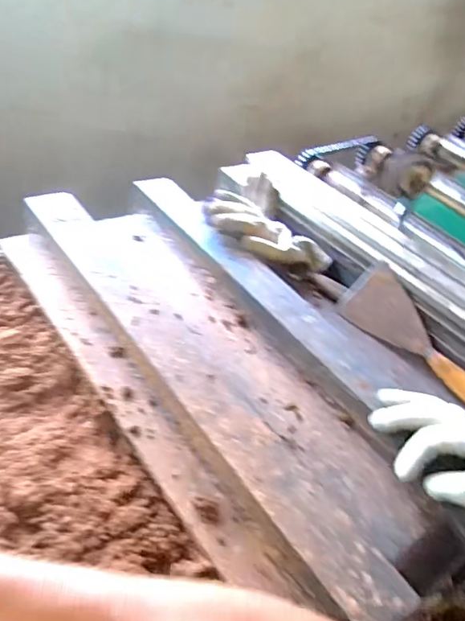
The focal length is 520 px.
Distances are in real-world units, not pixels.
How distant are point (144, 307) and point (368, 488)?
300 millimetres

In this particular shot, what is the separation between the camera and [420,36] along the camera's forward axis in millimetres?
2092

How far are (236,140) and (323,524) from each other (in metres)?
1.634

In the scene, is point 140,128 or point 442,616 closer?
point 442,616

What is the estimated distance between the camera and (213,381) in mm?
518

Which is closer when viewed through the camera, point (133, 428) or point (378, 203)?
point (133, 428)

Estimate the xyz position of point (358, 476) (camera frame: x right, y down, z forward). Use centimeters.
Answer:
(12.5, 16.4, 51.3)

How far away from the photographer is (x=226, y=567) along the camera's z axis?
1.373 ft

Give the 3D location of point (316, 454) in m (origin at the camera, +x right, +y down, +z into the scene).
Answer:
(0.084, 0.145, 0.522)

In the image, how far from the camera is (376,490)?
0.503m

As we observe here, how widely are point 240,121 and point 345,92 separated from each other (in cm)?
55.9

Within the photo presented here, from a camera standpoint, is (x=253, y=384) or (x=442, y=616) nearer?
(x=253, y=384)

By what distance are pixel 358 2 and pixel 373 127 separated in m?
0.622

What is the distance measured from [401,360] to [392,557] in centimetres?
25.2

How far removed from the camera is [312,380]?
591 millimetres

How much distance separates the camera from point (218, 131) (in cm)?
178.3

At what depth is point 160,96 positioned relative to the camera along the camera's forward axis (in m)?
1.571

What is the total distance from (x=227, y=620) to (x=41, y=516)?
0.857ft

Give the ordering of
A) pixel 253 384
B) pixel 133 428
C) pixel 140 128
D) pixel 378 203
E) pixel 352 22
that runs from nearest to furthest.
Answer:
pixel 133 428 < pixel 253 384 < pixel 378 203 < pixel 140 128 < pixel 352 22

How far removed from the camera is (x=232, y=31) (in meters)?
1.608

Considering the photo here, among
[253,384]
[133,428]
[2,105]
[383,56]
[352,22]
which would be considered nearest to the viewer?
[133,428]

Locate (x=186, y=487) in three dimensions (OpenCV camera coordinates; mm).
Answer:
(-41, 157, 460)

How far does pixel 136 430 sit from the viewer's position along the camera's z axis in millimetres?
496
